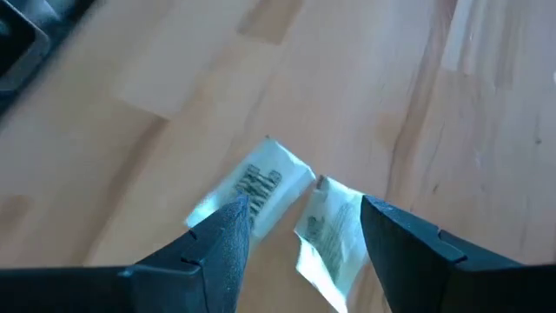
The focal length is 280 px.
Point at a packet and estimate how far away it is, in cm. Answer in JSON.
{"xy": [333, 259], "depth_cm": 13.1}
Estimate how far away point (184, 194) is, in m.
0.150
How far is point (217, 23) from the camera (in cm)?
19.2
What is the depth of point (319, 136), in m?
0.158
